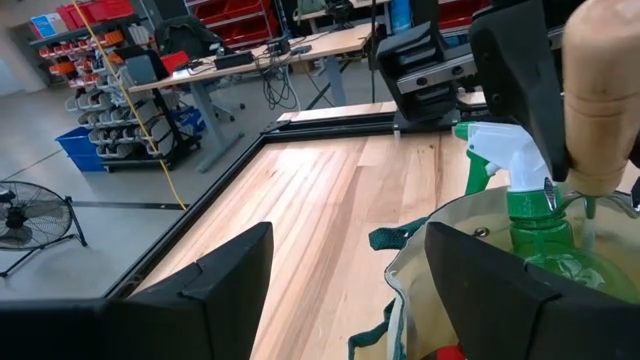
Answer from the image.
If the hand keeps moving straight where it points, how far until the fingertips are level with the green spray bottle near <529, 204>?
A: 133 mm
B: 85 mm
B
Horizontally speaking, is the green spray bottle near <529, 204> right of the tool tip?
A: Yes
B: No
A
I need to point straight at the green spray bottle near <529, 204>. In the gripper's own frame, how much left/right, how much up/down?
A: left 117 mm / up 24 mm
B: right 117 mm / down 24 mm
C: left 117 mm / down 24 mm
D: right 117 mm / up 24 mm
B
